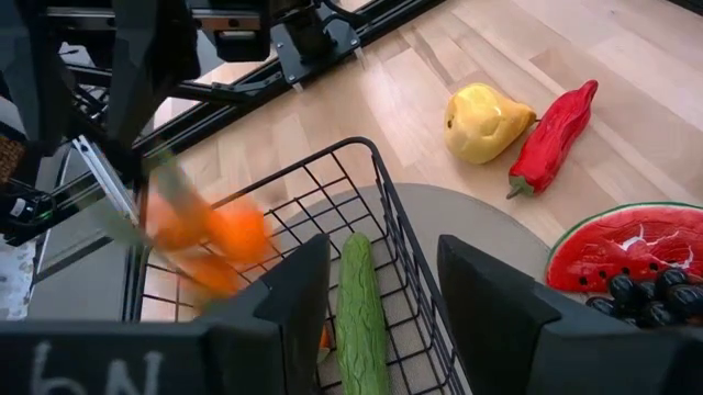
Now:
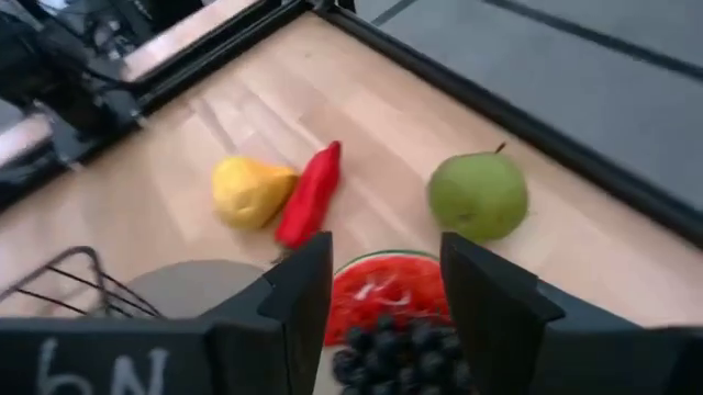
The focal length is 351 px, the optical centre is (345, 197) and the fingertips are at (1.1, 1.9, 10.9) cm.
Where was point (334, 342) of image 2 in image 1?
[583, 290]
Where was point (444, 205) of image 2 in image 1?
out of view
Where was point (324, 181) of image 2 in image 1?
[573, 123]
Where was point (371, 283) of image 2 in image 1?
[641, 235]
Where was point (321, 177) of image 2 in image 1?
[569, 117]
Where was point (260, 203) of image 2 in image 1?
[501, 135]
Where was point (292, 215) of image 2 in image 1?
[532, 154]
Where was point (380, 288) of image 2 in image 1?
[652, 242]
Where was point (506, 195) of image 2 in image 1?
out of view
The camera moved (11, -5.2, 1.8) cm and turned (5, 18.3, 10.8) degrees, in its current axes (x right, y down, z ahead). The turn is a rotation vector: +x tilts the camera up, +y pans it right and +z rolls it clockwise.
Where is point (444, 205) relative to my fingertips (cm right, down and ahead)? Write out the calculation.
In image 1: out of view, so can't triangulate
Estimated depth ≈ 30.6 cm
Right of the camera = (x - centre x) * depth / focal length = (444 - 345) * 30.6 / 351 = 8.6 cm
Down from the camera = (y - centre y) * depth / focal length = (205 - 197) * 30.6 / 351 = 0.7 cm
Offset = (right, down, depth) - fingertips = (8.6, 0.7, 30.6) - (1.1, 1.9, 10.9) = (7.5, -1.2, 19.7) cm
Between the fingers? no
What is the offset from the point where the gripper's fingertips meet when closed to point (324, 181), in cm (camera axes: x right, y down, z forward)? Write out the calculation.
In image 1: (573, 123)
Lens distortion: small
Corrected for the turn = (573, 123) rotated by (-5, -18.3, -10.8) degrees = (423, 136)
Disparity in x = 423 - 324 = 99 px
Pixels from centre = 423 - 345 = 78 px
Depth = (focal length * move right - pixels from centre * move ahead) / disparity = (351 * 11 - 78 * 1.8) / 99 = (3861 - 140.4) / 99 = 3720.6 / 99 = 37.6 cm
Right of the camera = (x - centre x) * depth / focal length = (324 - 345) * 37.6 / 351 = -2.2 cm
Down from the camera = (y - centre y) * depth / focal length = (181 - 197) * 37.6 / 351 = -1.7 cm
Offset = (right, down, depth) - fingertips = (-2.2, -1.7, 37.6) - (1.1, 1.9, 10.9) = (-3.3, -3.6, 26.7) cm
Between the fingers? no
